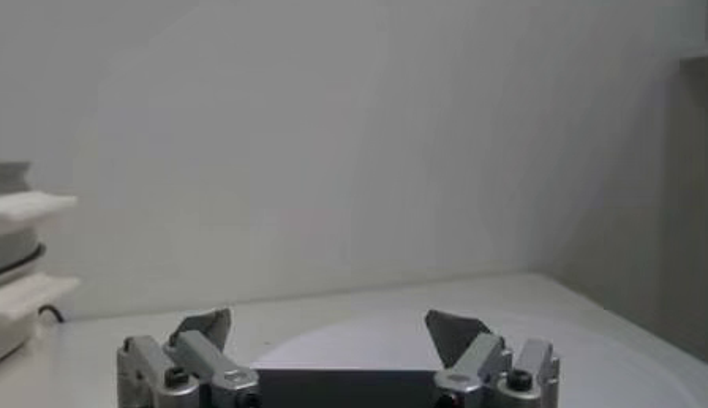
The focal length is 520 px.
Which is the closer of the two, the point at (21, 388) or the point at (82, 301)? the point at (21, 388)
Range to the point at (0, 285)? 0.318 m
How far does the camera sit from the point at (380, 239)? 0.718 m
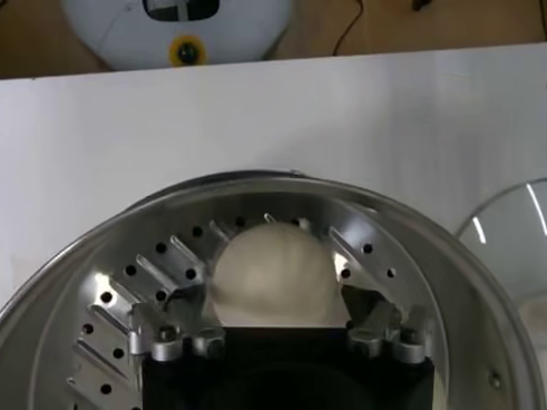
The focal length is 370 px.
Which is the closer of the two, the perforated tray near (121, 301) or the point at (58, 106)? the perforated tray near (121, 301)
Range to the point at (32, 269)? 0.347 m
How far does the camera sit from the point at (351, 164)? 0.398 m
